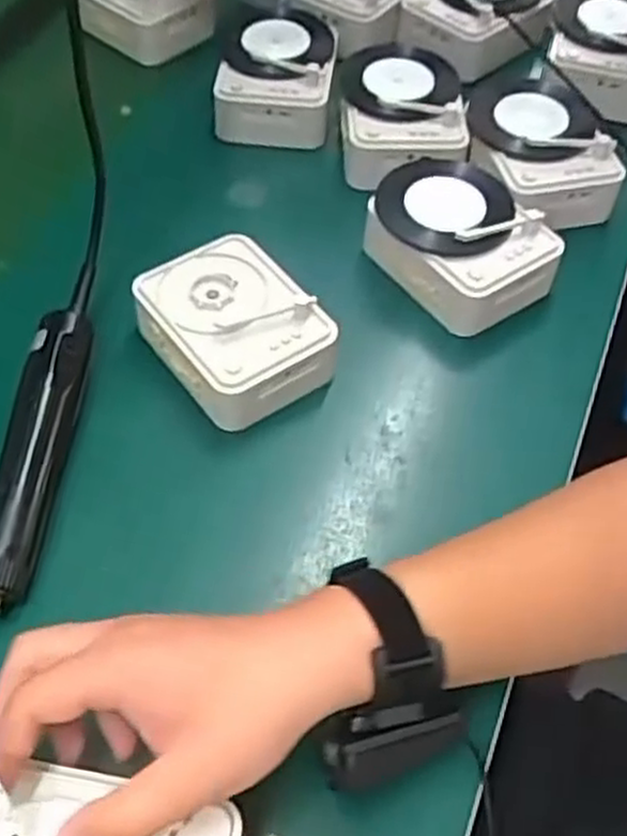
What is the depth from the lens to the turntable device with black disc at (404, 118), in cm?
69.3
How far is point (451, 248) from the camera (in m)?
0.591
